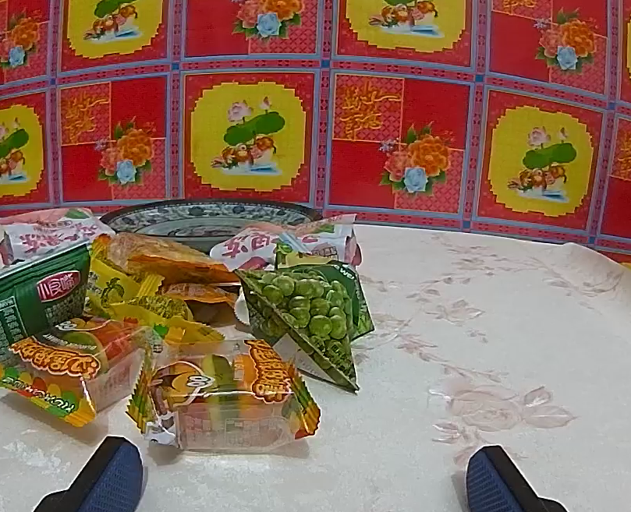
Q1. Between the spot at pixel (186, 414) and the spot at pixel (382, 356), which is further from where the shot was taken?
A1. spot at pixel (382, 356)

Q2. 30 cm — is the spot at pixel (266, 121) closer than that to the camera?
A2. no

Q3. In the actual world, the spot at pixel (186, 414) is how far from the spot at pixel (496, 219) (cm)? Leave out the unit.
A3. 41.7

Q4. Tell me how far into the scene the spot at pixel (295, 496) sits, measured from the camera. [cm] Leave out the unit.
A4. 11.1

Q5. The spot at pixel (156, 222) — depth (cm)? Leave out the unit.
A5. 40.9

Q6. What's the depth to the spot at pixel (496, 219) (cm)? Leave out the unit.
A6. 46.3

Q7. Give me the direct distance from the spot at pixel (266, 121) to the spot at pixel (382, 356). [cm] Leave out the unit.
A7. 32.7

